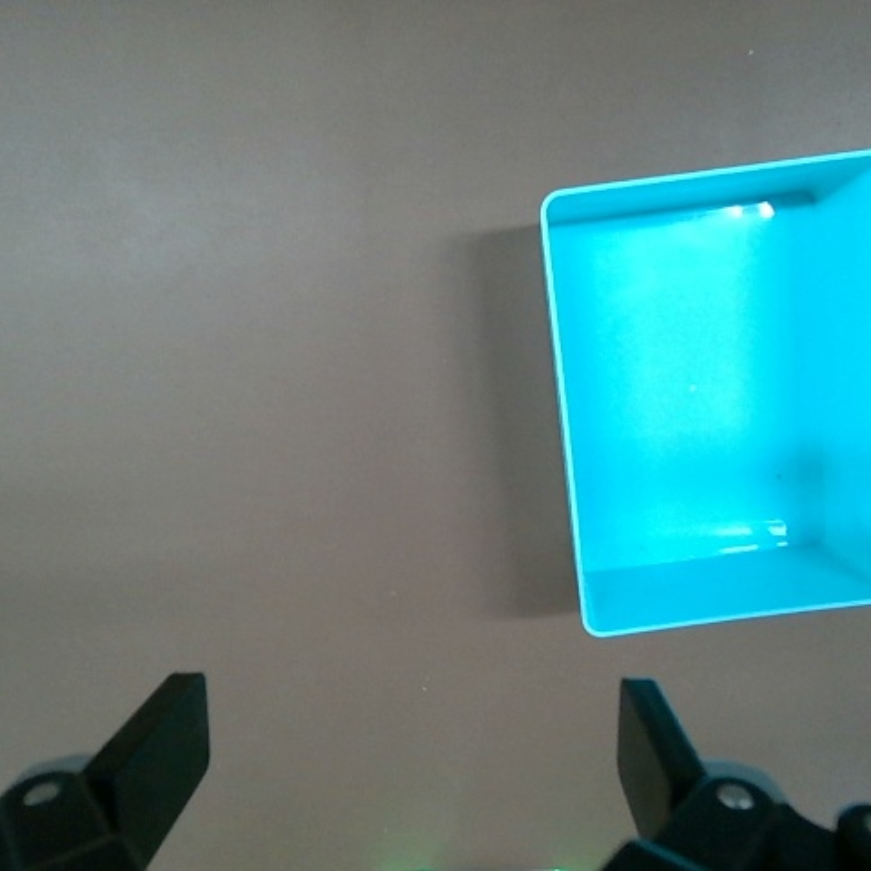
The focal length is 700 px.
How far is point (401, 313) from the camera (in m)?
0.583
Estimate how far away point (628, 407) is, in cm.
59.7
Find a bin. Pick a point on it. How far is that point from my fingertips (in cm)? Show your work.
Where the fingertips would meet: pixel (420, 694), depth ≈ 16.4 cm
Bin: pixel (862, 363), depth ≈ 53.3 cm
Ahead = object depth - fingertip depth = 53.3 - 16.4 = 36.9 cm
Right of the fingertips ≈ 31.3 cm
Down from the fingertips ≈ -11.7 cm
Straight-line distance = √(ahead² + right² + down²) = √(36.9² + 31.3² + (-11.7)²) = 49.8 cm
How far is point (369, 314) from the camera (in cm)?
58.3
